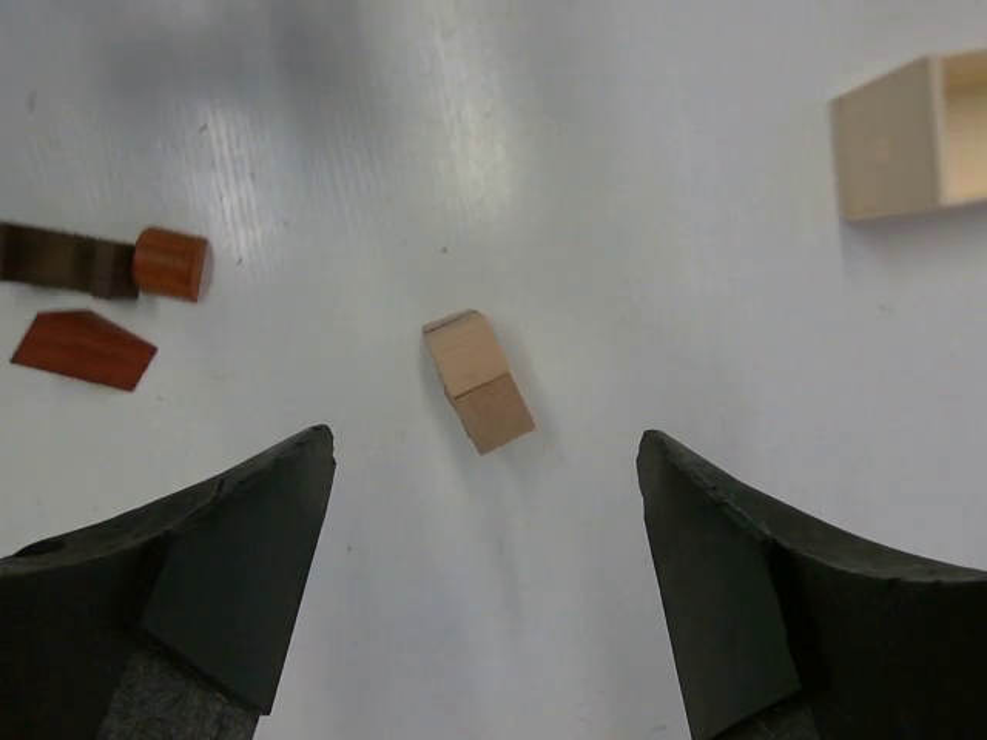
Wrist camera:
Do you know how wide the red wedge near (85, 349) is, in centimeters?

3.4 centimeters.

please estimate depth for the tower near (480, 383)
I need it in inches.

11.0 inches.

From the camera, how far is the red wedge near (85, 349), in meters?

0.304 meters.

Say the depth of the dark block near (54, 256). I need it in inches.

11.8 inches.

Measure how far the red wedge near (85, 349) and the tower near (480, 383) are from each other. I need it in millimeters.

204 millimeters.

